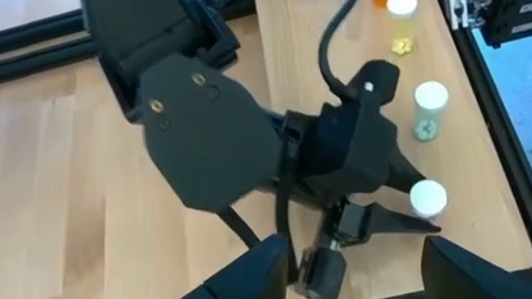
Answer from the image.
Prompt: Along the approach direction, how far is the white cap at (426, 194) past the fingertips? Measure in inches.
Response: Approximately 7.4 in

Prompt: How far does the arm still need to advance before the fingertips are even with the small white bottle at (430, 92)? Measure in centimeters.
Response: Approximately 24.5 cm

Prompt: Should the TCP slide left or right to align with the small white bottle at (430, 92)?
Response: Right

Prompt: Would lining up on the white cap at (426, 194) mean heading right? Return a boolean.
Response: True

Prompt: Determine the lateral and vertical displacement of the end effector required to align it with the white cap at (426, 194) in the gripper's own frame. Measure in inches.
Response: Right by 2.7 in and down by 2.2 in

